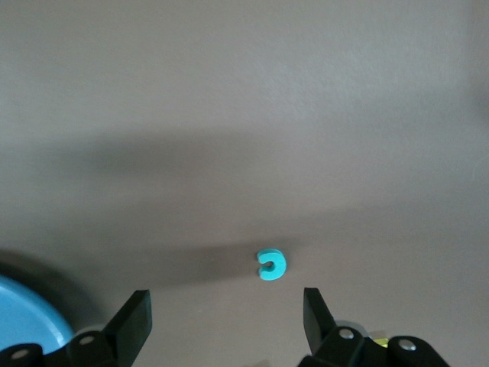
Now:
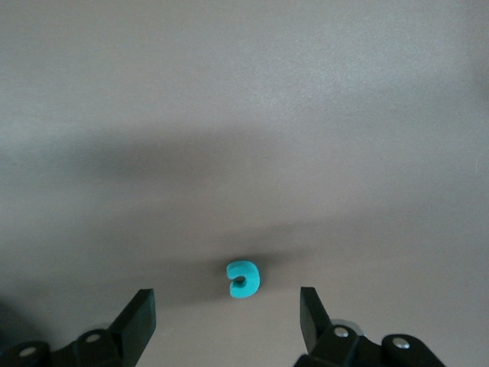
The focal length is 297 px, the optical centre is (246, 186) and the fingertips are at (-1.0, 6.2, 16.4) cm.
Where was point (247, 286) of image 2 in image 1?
[275, 270]
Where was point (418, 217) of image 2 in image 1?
[422, 215]
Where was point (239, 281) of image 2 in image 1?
[267, 266]
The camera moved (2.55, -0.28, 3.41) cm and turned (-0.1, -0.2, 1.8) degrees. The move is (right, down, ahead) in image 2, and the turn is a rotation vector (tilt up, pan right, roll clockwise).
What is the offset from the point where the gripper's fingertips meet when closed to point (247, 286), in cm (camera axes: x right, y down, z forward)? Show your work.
In image 1: (275, 270)
Lens distortion: small
Without the rotation = (275, 270) rotated by (0.1, 0.2, -1.8) degrees = (279, 269)
Disparity in x = 279 - 247 = 32 px
Pixels from centre = 279 - 246 = 33 px
Depth = (focal length · move right - pixels from centre · move ahead) / disparity = (297 · 2.55 - 33 · 3.41) / 32 = (757.35 - 112.53) / 32 = 644.82 / 32 = 20.2 cm
Right of the camera = (x - centre x) · depth / focal length = (247 - 246) · 20.2 / 297 = 0.1 cm
Down from the camera = (y - centre y) · depth / focal length = (286 - 186) · 20.2 / 297 = 6.8 cm
Offset = (right, down, depth) - fingertips = (0.1, 6.8, 20.2) - (-1.0, 6.2, 16.4) = (1.1, 0.6, 3.8) cm
If I closed now, would that point be between the fingertips? no
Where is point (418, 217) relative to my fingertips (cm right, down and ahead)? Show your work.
In image 1: (422, 215)
Lens distortion: small
Without the rotation = (422, 215) rotated by (0.1, 0.2, -1.8) degrees = (424, 209)
Disparity in y = 209 - 217 = -8 px, too small to triangulate
Depth by eye ≈ 21.1 cm
Right of the camera = (x - centre x) · depth / focal length = (418 - 246) · 21.1 / 297 = 12.2 cm
Down from the camera = (y - centre y) · depth / focal length = (217 - 186) · 21.1 / 297 = 2.2 cm
Offset = (right, down, depth) - fingertips = (12.2, 2.2, 21.1) - (-1.0, 6.2, 16.4) = (13.2, -4.0, 4.7) cm
If I closed now, would that point be between the fingertips? no
